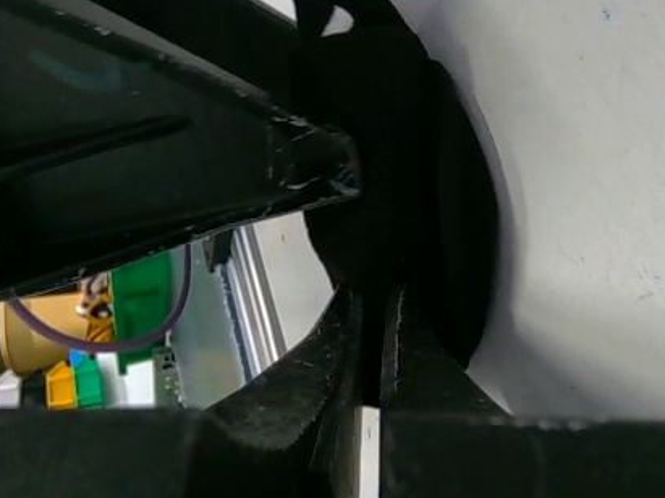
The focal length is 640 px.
[request] Which is closer to the camera if you compare point (402, 34) and point (80, 387)?
[reply] point (402, 34)
[request] Report the point-to-point distance between point (173, 10) and point (148, 46).
[reply] 54mm
[request] For this photo, is point (327, 384) or point (241, 117) closer to the camera?
[reply] point (327, 384)
